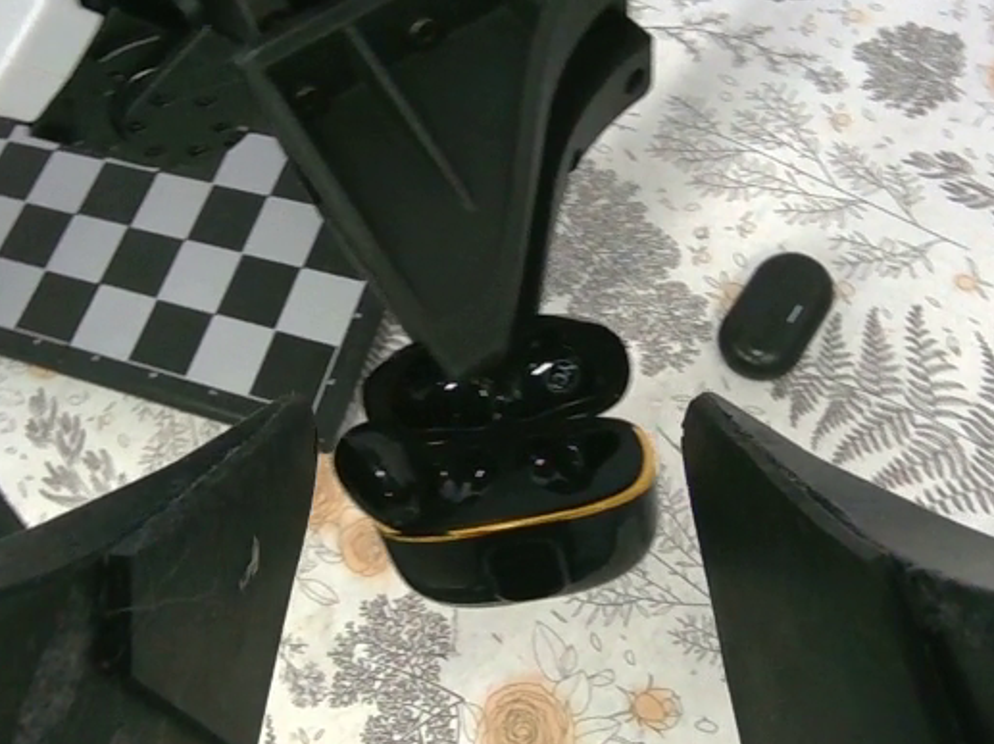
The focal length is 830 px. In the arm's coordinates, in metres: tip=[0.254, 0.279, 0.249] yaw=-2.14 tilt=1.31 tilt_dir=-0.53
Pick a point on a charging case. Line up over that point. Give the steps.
Charging case: pixel (506, 502)
Where the gripper would land: (506, 429)
Error right in the picture ≈ 0.001 m
Error up in the picture ≈ -0.014 m
Picture right, in the arm's axes = (cos(yaw), sin(yaw)) = (cos(-2.14), sin(-2.14)) = (-0.539, -0.842)
Picture up, in the arm's axes = (-sin(yaw), cos(yaw)) = (0.842, -0.539)
Move = error right · picture right + error up · picture up = 0.001 · (-0.539, -0.842) + (-0.014) · (0.842, -0.539) = (-0.012, 0.007) m
Target = tip + move = (0.254, 0.279) + (-0.012, 0.007) = (0.242, 0.286) m
Length of the move = √((-0.012)² + 0.007²) = 0.014 m
Lined up before the move (within 0.02 m)? 0.014 < 0.02, so yes
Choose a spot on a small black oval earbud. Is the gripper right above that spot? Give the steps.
Small black oval earbud: pixel (777, 314)
Where the gripper would land: (506, 429)
Error right in the picture ≈ 0.094 m
Error up in the picture ≈ 0.113 m
Picture right, in the arm's axes = (cos(yaw), sin(yaw)) = (cos(-2.14), sin(-2.14)) = (-0.539, -0.842)
Picture up, in the arm's axes = (-sin(yaw), cos(yaw)) = (0.842, -0.539)
Move = error right · picture right + error up · picture up = 0.094 · (-0.539, -0.842) + 0.113 · (0.842, -0.539) = (0.044, -0.140) m
Target = tip + move = (0.254, 0.279) + (0.044, -0.140) = (0.298, 0.139) m
Length of the move = √(0.044² + (-0.140)²) = 0.147 m
Lined up (within 0.02 m)? 0.147 ≥ 0.02, so no
